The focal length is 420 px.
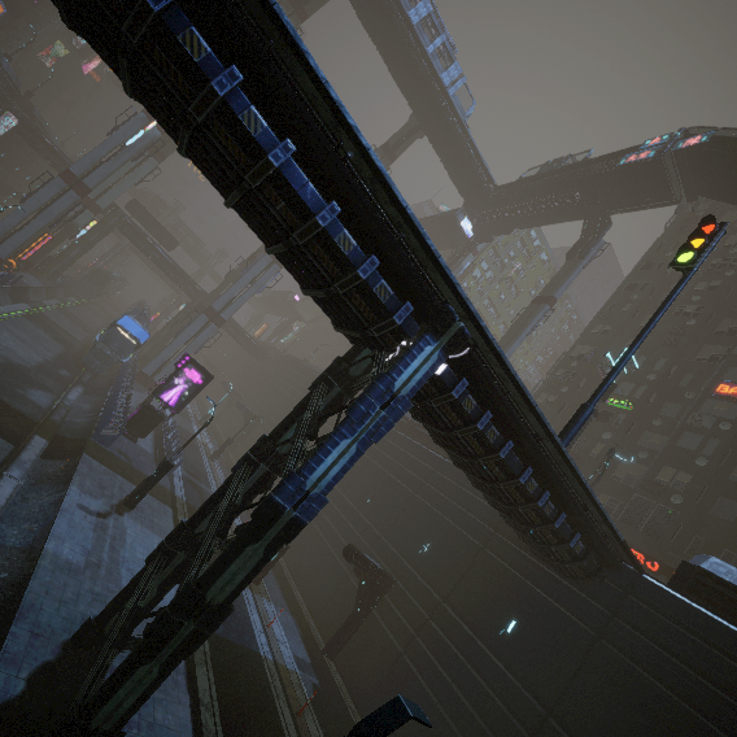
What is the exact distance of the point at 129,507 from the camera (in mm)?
17833

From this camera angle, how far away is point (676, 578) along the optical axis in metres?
14.8

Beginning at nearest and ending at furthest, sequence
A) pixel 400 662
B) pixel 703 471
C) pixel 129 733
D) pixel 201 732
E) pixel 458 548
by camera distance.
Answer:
pixel 129 733, pixel 201 732, pixel 400 662, pixel 458 548, pixel 703 471

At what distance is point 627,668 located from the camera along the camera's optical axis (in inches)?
531

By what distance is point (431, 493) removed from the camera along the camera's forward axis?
79.5 feet

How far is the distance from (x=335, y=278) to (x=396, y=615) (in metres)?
18.0

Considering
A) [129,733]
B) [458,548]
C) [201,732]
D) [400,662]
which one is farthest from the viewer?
[458,548]

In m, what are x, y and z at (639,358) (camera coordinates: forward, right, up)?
(34.11, 22.42, 0.78)

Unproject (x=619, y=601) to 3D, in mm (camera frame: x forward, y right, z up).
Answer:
(14986, 9258, -8588)

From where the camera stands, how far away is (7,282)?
3246 cm

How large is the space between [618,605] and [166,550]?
51.1 feet

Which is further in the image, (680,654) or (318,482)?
(680,654)

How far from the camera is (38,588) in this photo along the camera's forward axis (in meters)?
10.7

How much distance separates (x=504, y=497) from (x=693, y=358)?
29279 millimetres

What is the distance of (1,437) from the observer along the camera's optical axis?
686 inches

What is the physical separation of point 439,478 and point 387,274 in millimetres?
17995

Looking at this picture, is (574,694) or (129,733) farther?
(574,694)

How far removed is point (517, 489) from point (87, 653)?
12319 millimetres

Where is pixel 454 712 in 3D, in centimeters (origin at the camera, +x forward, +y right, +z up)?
(1565, 333, -1328)

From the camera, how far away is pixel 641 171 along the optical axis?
113 ft

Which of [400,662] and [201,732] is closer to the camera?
[201,732]

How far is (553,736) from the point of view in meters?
13.4

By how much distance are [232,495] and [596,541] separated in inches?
497
